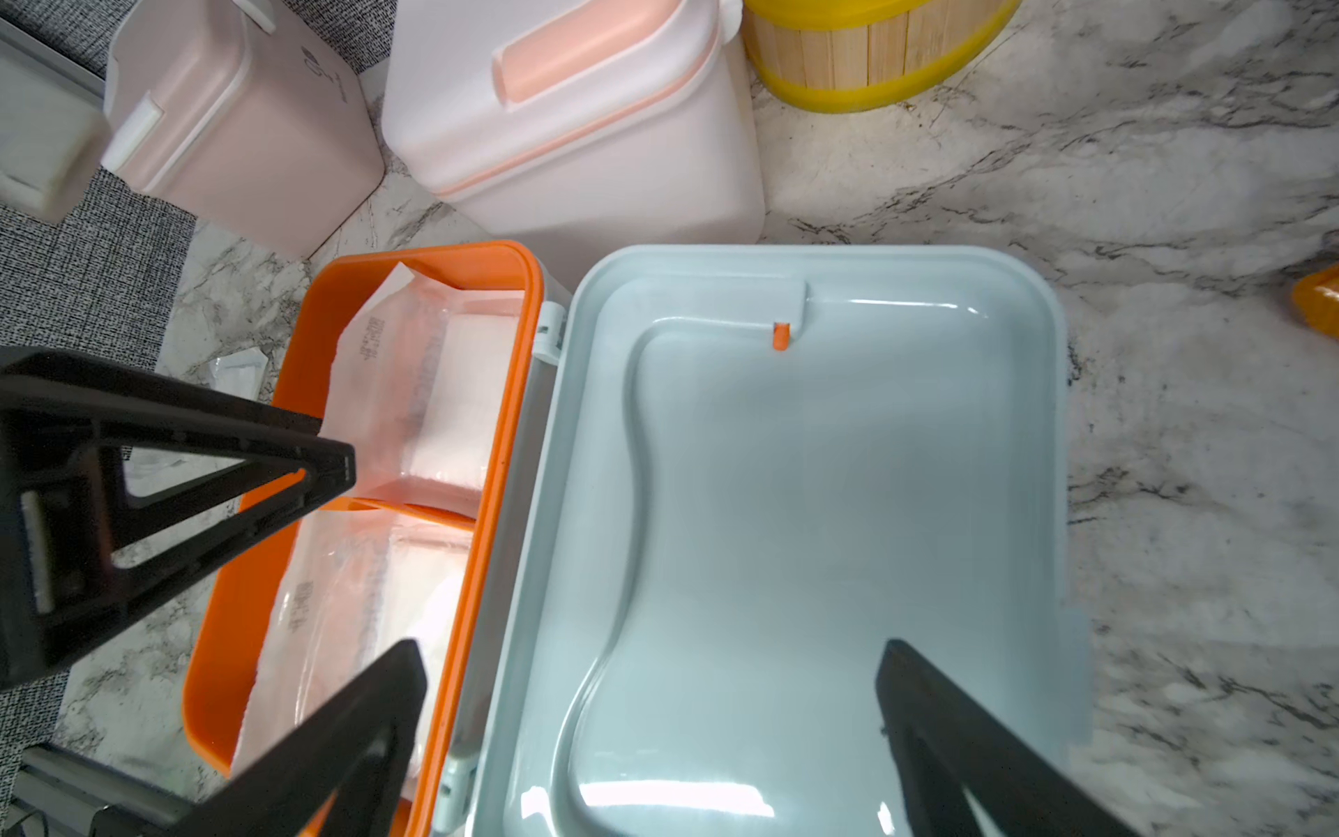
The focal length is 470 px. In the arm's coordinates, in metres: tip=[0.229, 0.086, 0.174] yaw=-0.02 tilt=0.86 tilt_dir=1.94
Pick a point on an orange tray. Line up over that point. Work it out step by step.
Orange tray: pixel (495, 266)
Going straight down, the gripper lands at: (743, 632)
Gap right in the picture: about -0.093 m
Gap up in the picture: about 0.136 m
Picture right, in the arm's axes = (cos(yaw), sin(yaw)) = (cos(-0.02), sin(-0.02)) = (1.000, -0.020)
Picture up, in the arm's axes = (-sin(yaw), cos(yaw)) = (0.020, 1.000)
Move = gap right * picture right + gap up * picture up = -0.093 * (1.000, -0.020) + 0.136 * (0.020, 1.000) = (-0.090, 0.138) m
Goal = tip + move = (0.229, 0.086) + (-0.090, 0.138) = (0.139, 0.224) m
Length of the move = sqrt((-0.090)^2 + 0.138^2) = 0.165 m
Lined up to begin with (within 0.02 m)? 0.165 >= 0.02, so no
